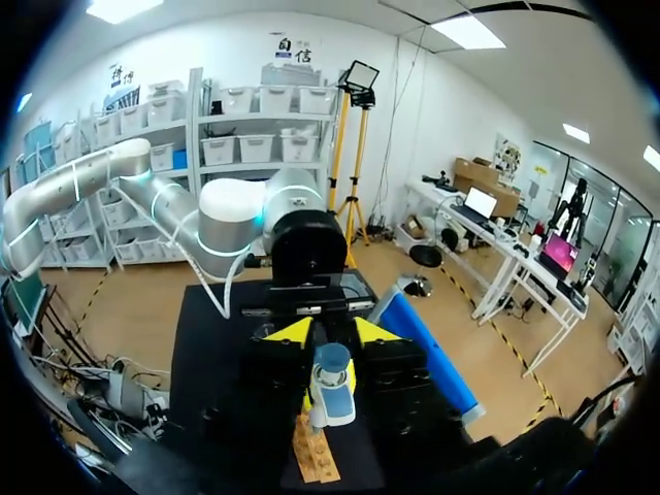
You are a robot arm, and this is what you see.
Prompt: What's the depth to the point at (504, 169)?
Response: Roughly 3.24m.

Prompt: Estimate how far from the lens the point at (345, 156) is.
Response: Approximately 2.30m.

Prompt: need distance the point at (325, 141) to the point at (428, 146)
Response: Around 1.54m, point to point.

